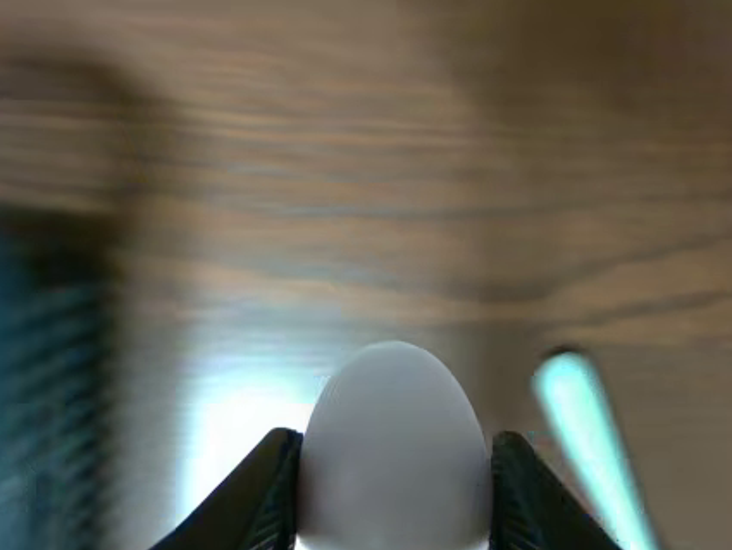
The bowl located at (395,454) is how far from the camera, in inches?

3

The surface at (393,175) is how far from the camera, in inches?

9

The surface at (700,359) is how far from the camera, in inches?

9

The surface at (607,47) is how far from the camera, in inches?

9

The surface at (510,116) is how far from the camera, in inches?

9

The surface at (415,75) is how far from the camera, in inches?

9

